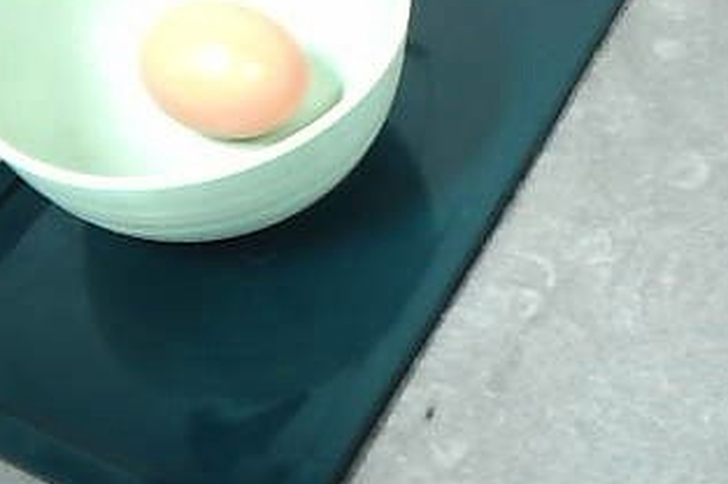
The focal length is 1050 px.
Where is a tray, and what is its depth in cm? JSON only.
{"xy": [198, 387], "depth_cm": 30.5}
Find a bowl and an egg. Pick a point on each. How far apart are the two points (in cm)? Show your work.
Bowl: at (50, 89), depth ≈ 33.3 cm
Egg: at (226, 70), depth ≈ 32.9 cm
Offset across the image ≈ 5.7 cm
Depth offset = 33.3 - 32.9 = 0.4 cm
Total distance = √(offset across the image² + depth offset²) = √(5.7² + 0.4²) = 5.7 cm
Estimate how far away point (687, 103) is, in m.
0.35
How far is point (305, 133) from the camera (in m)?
0.28
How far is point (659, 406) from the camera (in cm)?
29.1
